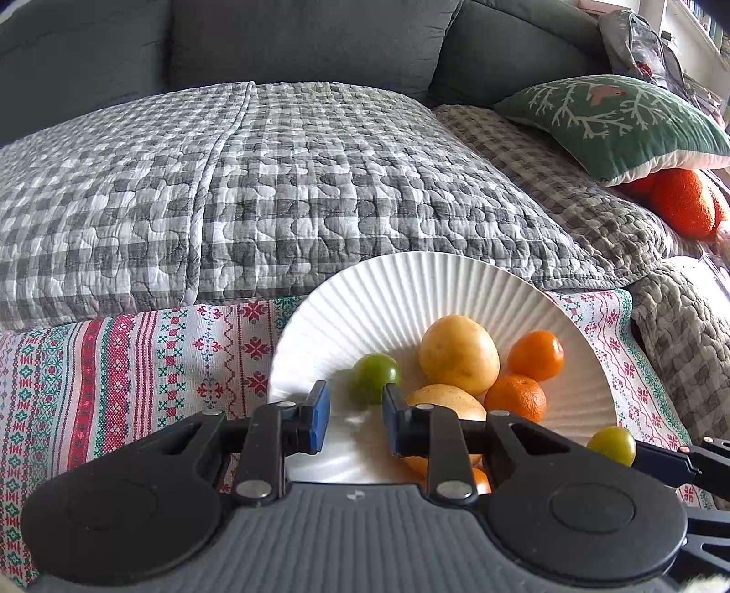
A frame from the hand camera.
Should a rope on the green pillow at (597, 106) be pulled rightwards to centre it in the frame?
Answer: no
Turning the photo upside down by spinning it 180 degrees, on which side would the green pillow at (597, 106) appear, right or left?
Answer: left
